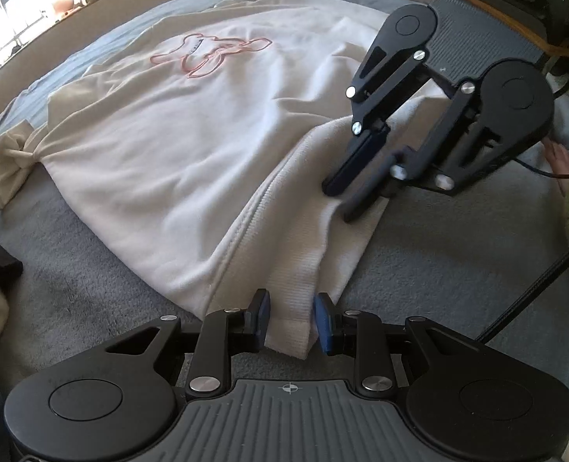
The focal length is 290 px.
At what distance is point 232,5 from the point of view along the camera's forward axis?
1.541ft

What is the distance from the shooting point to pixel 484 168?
0.117m

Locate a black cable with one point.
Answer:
(543, 279)

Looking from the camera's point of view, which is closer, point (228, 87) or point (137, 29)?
point (228, 87)

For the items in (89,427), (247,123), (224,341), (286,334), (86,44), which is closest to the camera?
(89,427)

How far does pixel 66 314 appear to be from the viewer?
170 mm

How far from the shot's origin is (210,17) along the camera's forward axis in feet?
1.440

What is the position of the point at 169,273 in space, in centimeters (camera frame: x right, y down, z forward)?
(-7.2, 2.7, 17.1)

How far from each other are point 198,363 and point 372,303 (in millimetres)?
120

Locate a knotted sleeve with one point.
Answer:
[10,166]

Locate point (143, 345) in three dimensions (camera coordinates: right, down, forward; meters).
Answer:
(-0.046, 0.037, 0.082)

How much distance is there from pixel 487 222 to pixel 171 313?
233 mm

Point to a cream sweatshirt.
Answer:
(181, 139)

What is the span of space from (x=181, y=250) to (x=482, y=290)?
20.2 centimetres

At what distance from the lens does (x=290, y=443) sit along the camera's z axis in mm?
43

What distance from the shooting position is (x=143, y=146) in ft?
0.820

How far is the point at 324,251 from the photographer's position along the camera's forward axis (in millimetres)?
175

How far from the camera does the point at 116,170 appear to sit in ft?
0.770

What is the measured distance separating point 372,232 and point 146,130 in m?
0.240

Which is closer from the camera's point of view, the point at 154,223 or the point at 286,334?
the point at 286,334
